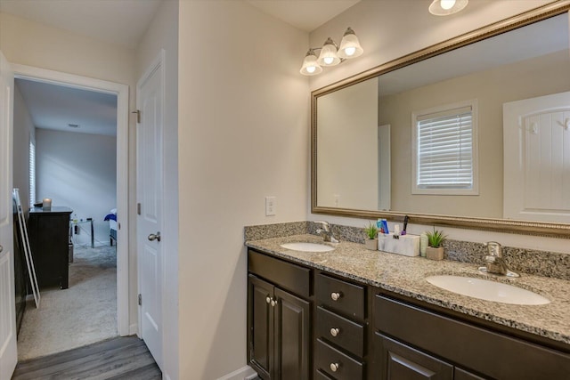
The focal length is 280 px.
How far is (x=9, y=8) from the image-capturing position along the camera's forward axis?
6.16 feet

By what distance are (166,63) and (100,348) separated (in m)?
2.17

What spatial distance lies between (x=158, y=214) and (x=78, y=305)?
6.85ft

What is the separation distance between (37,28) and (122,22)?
2.04 feet

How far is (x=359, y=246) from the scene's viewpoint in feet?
5.77

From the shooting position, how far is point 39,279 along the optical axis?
3391 mm

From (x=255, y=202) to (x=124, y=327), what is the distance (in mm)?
1661

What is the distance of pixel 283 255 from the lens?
1508 mm

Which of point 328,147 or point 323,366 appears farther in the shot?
point 328,147

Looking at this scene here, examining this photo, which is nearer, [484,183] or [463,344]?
[463,344]

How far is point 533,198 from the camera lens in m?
1.20

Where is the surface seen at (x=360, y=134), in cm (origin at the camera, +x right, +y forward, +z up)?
(51, 193, 38)

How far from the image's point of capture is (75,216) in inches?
233

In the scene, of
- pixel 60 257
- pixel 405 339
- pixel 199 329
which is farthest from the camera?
pixel 60 257

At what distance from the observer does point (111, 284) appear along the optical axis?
144 inches

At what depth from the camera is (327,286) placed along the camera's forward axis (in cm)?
130

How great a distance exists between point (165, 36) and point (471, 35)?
66.3 inches

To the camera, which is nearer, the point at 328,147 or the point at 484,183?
the point at 484,183

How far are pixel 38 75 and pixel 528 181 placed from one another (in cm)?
304

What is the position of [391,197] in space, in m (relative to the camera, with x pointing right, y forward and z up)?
(0.64, 1.70, -0.04)

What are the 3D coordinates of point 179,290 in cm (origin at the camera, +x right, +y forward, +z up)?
(-58, 157, -56)

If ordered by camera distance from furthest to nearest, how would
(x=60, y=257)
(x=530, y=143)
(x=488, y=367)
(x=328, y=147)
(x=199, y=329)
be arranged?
(x=60, y=257), (x=328, y=147), (x=199, y=329), (x=530, y=143), (x=488, y=367)

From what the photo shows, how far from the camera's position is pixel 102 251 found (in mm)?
5551
